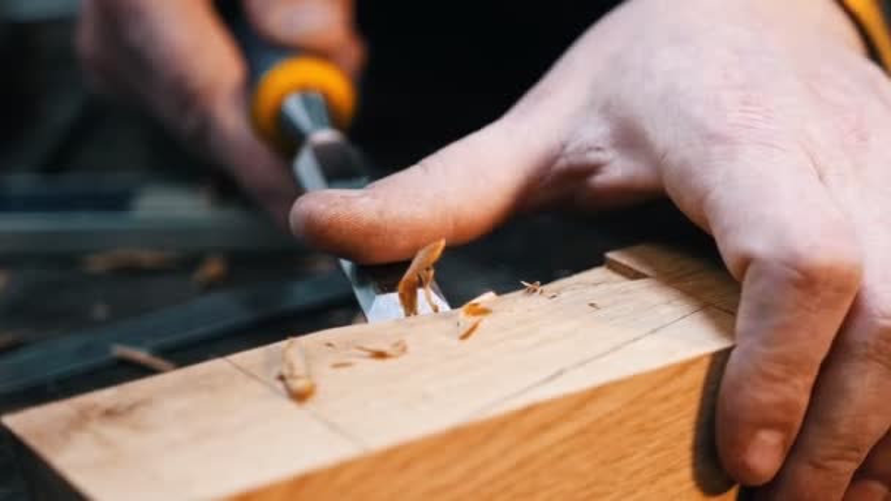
Estimate how far from the lens the metal chisel blade near (348, 175) is. I need it in cm.
Answer: About 37.6 cm
